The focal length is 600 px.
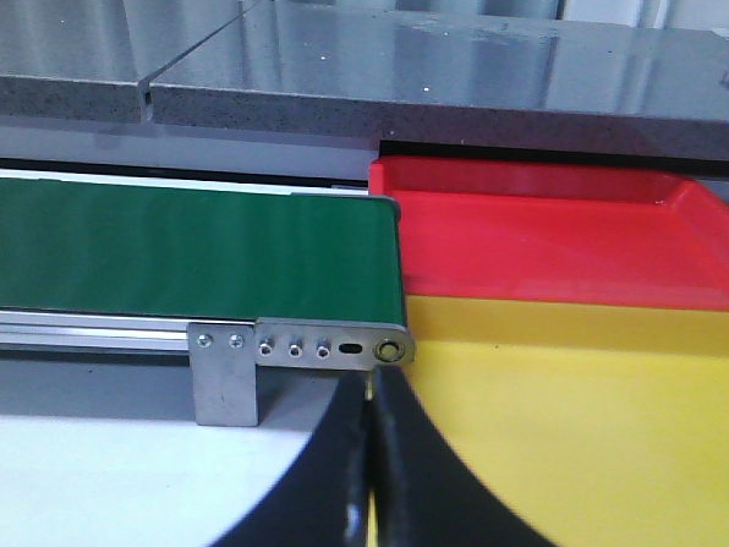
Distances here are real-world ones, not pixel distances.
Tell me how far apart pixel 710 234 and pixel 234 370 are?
0.445 m

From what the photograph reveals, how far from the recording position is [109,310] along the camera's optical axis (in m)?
0.304

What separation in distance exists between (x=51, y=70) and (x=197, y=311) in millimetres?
401

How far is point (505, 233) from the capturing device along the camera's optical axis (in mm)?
544

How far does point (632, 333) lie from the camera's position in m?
0.401

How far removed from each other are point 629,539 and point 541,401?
0.089 metres

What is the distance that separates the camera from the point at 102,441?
12.68 inches

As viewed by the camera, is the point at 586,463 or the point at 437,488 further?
the point at 586,463

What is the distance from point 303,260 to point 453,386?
0.118 m

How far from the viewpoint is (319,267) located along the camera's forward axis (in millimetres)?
348

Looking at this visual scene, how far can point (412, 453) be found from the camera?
8.3cm

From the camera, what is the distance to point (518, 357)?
39.2 cm

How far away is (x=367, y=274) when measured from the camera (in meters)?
0.344

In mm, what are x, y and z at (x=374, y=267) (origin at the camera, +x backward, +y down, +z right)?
(-351, -4, 6)

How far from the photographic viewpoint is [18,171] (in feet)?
1.984

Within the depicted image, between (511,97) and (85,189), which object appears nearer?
(85,189)

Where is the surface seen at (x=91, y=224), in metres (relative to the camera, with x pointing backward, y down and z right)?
(-0.377, -0.031, -0.170)

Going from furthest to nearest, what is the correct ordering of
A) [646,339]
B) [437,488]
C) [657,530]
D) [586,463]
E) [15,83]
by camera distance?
1. [15,83]
2. [646,339]
3. [586,463]
4. [657,530]
5. [437,488]

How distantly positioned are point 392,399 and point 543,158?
0.550 metres

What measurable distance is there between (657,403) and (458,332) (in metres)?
0.125

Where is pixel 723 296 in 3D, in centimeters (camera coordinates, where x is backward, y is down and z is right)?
(-47.0, 1.8, 27.8)

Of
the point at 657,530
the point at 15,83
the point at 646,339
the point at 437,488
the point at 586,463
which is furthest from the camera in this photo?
the point at 15,83

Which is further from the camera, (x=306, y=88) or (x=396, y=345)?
(x=306, y=88)
